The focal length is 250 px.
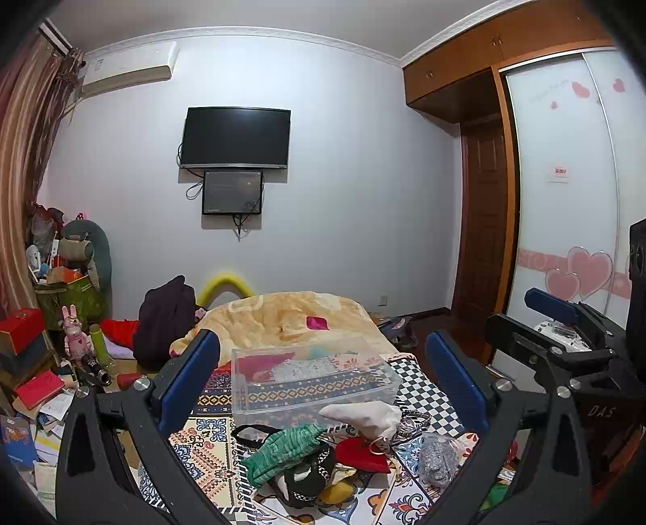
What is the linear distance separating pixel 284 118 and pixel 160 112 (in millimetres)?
938

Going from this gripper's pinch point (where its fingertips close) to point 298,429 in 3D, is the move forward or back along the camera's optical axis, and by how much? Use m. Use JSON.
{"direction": "forward", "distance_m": 0.110}

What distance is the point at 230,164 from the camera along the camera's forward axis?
145.2 centimetres

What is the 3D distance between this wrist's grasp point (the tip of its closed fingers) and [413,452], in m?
0.312

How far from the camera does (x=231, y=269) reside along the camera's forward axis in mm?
1648

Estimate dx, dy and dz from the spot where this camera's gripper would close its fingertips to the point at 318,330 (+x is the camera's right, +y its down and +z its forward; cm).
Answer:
(-1.9, 21.9, 74.3)

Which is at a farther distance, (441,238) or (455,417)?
(441,238)

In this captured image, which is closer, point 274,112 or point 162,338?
point 162,338

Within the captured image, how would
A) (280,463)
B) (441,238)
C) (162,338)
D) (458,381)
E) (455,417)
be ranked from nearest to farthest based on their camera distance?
(458,381) < (280,463) < (455,417) < (162,338) < (441,238)

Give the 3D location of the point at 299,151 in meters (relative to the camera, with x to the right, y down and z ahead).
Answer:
(-0.175, -0.783, 1.662)

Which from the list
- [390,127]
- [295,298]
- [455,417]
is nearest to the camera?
[455,417]

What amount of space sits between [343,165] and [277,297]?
121.5cm

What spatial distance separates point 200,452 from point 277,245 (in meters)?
1.542

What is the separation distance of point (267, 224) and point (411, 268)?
4.381 feet

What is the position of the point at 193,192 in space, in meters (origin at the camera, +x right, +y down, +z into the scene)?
(-0.879, -0.459, 1.465)

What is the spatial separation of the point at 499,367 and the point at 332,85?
2376 millimetres

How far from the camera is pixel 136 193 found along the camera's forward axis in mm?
1310

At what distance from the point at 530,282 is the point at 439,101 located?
5.418 ft

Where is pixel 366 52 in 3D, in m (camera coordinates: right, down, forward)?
(0.391, -1.888, 1.643)

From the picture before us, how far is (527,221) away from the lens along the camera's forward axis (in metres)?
1.050

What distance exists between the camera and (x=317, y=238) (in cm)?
182.1

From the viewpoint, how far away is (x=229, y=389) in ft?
1.319

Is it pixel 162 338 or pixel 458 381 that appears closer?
pixel 458 381

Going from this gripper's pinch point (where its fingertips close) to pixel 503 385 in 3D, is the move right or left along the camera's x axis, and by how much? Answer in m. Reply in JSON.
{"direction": "right", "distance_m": 0.065}

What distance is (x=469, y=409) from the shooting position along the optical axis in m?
0.068

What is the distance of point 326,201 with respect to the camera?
5.890ft

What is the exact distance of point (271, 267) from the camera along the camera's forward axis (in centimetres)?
174.2
